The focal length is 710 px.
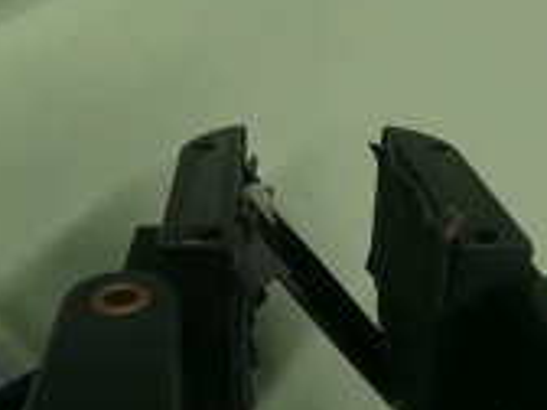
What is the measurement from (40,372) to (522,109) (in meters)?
0.133

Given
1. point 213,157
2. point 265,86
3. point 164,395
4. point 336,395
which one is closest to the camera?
point 164,395

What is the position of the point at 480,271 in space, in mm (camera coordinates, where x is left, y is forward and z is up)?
(-22, 76, -7)

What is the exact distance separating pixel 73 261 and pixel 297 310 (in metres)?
0.040

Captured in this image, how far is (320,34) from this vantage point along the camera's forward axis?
0.157 meters

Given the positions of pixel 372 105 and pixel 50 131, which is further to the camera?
pixel 372 105

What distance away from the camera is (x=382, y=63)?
15.8 centimetres

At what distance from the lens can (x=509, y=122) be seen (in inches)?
6.32

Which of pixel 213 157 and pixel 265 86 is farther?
pixel 265 86

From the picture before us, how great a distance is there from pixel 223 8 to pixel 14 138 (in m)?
0.054

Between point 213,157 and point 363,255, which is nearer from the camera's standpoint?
point 213,157

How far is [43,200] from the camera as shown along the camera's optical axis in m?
0.124

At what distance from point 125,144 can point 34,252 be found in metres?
0.026

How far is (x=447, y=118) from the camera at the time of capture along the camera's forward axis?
156mm

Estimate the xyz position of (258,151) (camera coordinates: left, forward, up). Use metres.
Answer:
(0.003, 0.140, 0.011)

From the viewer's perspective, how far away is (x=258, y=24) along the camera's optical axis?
0.153 m

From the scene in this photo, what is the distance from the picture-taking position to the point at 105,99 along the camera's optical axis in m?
0.135

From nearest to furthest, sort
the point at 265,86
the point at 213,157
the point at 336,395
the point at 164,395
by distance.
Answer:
the point at 164,395 < the point at 213,157 < the point at 336,395 < the point at 265,86

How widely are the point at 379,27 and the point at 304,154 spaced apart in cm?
4.1

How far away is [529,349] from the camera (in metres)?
0.073

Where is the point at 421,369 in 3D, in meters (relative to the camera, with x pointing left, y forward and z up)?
(-0.017, 0.083, -0.019)

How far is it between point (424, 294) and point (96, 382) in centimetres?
3.9

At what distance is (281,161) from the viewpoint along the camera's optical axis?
14.0 centimetres
